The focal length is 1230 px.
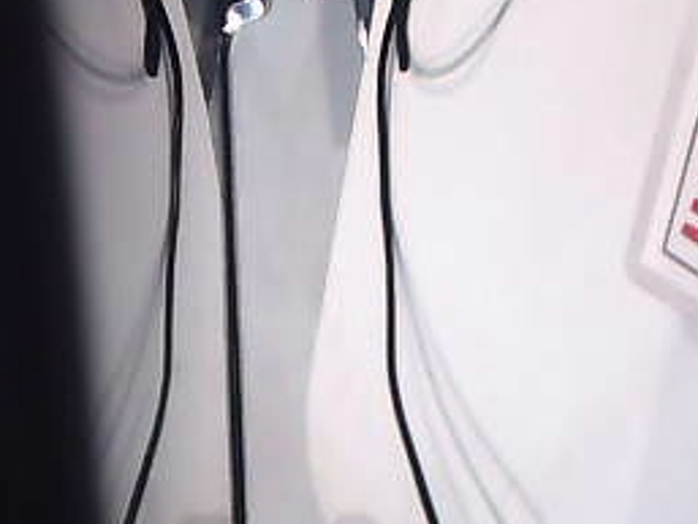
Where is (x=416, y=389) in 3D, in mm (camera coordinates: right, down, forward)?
(25, 47, 454)

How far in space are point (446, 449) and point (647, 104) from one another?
15.3 cm

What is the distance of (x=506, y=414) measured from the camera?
39.7cm

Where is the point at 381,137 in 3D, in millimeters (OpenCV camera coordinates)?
(13, -49, 481)

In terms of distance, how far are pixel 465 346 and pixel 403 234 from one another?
0.06 meters

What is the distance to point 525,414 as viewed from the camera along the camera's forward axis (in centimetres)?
38.7

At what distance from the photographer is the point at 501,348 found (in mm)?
401

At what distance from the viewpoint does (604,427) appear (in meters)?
0.35

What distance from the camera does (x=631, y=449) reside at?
1.114 ft

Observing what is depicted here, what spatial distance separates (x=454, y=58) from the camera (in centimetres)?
43.1

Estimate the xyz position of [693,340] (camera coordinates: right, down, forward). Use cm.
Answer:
(8.7, 2.0, 31.6)

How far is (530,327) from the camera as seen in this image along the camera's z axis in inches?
15.17

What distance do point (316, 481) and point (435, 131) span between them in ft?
0.58

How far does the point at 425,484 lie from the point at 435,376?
0.04 metres

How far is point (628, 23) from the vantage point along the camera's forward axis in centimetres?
34.3

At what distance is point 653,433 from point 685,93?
3.57 inches

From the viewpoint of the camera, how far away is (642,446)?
1.102ft
